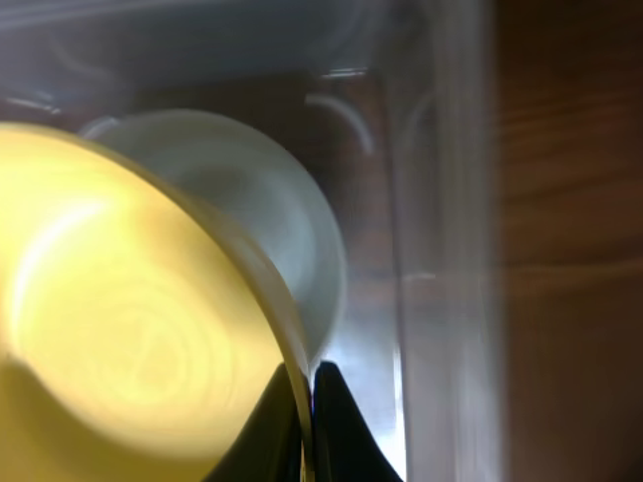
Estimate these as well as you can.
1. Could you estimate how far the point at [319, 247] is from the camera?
20.2 cm
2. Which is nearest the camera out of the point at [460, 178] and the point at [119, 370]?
the point at [119, 370]
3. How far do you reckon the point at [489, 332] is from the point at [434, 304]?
3.0 cm
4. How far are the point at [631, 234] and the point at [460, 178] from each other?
8.2 cm
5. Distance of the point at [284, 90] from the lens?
19.5 cm
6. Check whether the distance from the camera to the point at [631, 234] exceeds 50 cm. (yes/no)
no
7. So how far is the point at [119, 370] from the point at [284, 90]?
13.3 cm
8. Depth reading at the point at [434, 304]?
21.0 cm
